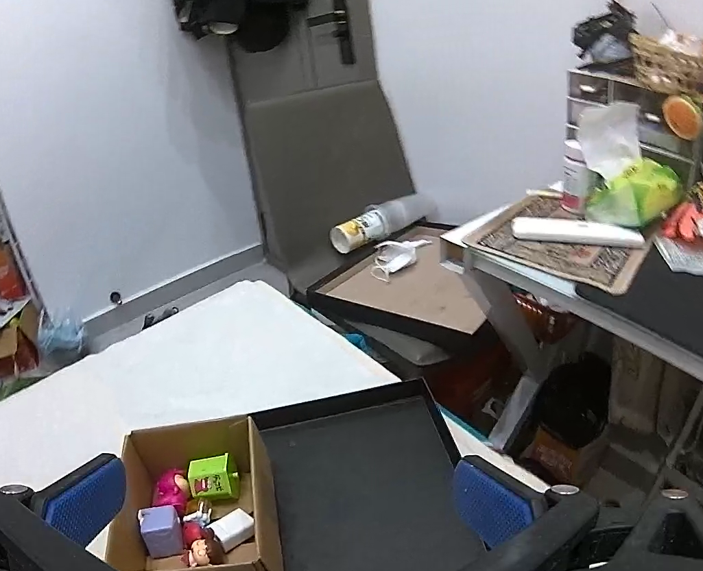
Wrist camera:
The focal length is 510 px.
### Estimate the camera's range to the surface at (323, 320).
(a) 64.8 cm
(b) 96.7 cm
b

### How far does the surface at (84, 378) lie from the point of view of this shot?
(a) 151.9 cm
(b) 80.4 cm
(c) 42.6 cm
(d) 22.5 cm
b

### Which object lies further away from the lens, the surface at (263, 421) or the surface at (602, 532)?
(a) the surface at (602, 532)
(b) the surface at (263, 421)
b

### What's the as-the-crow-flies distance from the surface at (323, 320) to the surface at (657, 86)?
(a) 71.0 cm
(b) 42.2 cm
a

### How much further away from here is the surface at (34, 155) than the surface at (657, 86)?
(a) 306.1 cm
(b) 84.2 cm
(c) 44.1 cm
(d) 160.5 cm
b

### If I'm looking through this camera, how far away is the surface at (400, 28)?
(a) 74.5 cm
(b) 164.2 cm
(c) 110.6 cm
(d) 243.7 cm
c

